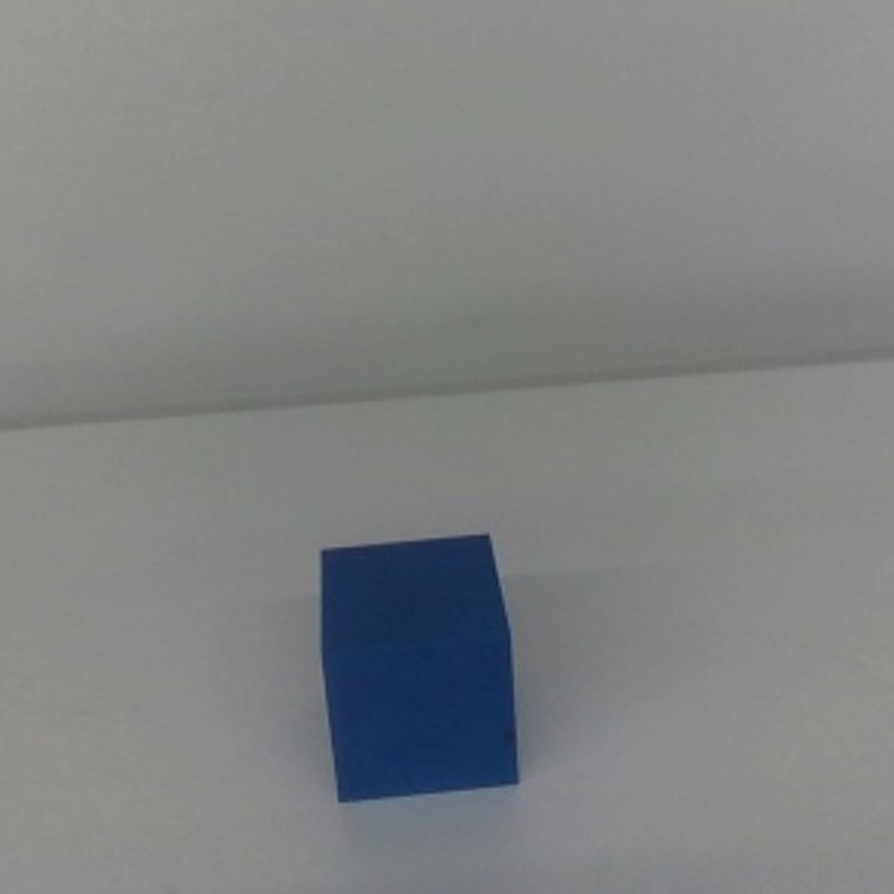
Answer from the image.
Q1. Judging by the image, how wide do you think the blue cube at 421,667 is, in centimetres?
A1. 4.8 centimetres

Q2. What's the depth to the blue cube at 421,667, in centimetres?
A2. 35.4 centimetres

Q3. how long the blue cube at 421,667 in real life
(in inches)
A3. 2.7 inches

